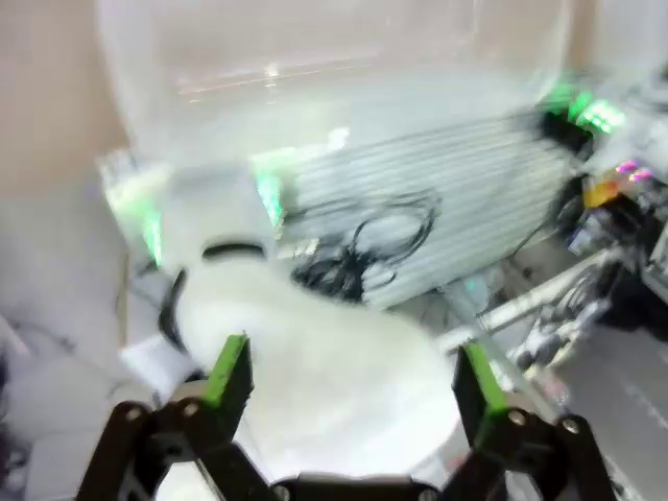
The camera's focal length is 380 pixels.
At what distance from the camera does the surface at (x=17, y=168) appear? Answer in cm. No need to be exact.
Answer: Around 24 cm
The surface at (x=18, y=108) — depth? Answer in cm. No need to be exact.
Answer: Around 21 cm
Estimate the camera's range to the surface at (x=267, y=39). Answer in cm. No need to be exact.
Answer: Around 28 cm
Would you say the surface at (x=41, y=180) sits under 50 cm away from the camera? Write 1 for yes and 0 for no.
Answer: 1
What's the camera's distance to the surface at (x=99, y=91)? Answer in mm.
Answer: Around 243 mm
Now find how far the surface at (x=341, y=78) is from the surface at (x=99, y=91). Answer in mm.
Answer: Around 222 mm
